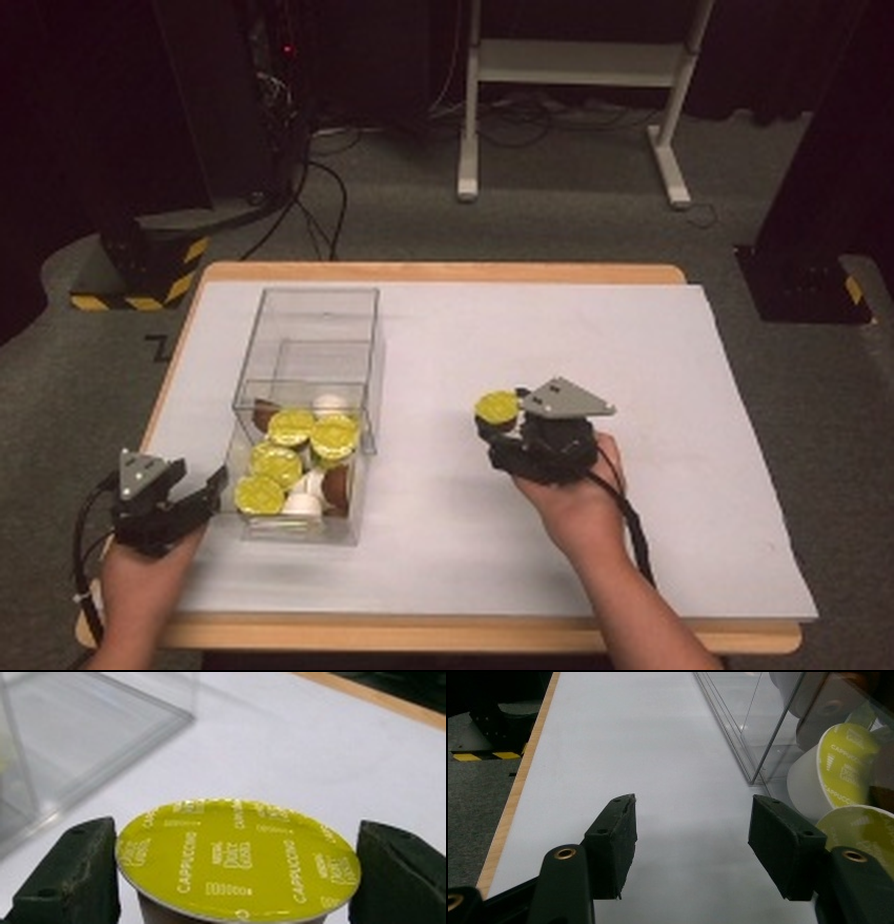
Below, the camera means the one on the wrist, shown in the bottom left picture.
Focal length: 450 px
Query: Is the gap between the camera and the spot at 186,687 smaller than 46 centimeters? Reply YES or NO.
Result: YES
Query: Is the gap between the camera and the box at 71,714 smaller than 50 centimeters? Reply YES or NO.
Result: YES
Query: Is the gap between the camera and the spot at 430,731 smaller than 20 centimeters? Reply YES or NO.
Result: NO
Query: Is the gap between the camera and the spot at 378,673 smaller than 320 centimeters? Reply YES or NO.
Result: YES
